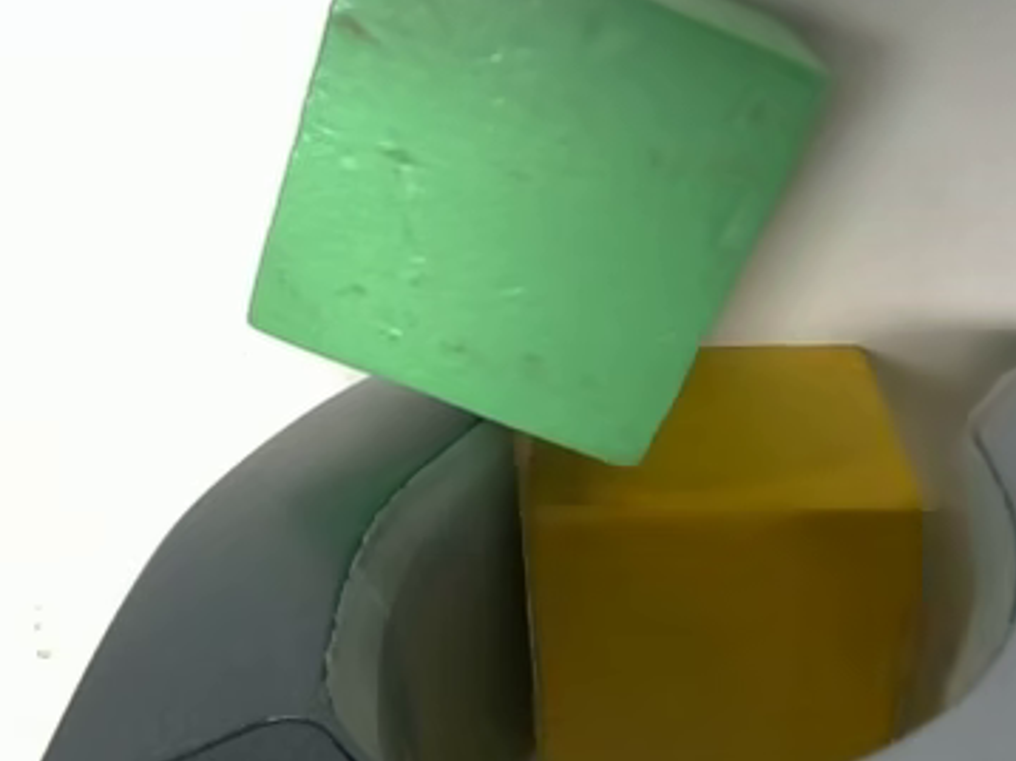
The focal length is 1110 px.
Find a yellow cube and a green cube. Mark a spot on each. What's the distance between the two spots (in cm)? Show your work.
Yellow cube: pixel (725, 586), depth ≈ 11.1 cm
Green cube: pixel (554, 137), depth ≈ 9.3 cm
Gap across the image ≈ 4.3 cm
Depth gap = 11.1 − 9.3 = 1.8 cm
Total distance = √(gap across the image² + depth gap²) = √(4.3² + 1.8²) = 4.7 cm
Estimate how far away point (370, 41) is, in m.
0.090
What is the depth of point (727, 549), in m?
0.109
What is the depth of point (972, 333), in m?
0.139
